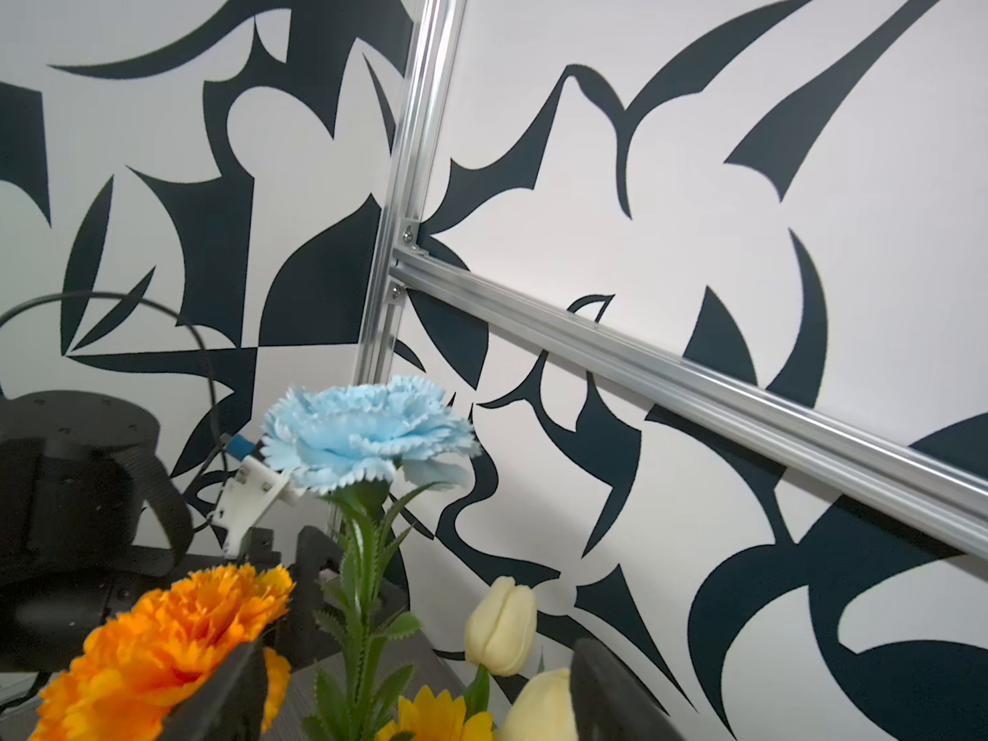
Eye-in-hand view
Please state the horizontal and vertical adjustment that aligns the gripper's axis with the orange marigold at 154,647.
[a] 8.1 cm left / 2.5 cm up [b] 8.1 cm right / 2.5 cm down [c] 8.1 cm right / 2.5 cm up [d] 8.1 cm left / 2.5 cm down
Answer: d
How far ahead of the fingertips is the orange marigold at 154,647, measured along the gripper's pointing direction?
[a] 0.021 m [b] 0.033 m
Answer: a
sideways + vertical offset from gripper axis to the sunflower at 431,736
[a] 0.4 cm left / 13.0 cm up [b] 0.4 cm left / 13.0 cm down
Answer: b
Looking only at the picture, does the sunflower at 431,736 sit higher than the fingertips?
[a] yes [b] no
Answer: b
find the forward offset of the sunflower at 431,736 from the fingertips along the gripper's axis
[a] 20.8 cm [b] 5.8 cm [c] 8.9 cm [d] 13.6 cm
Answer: b
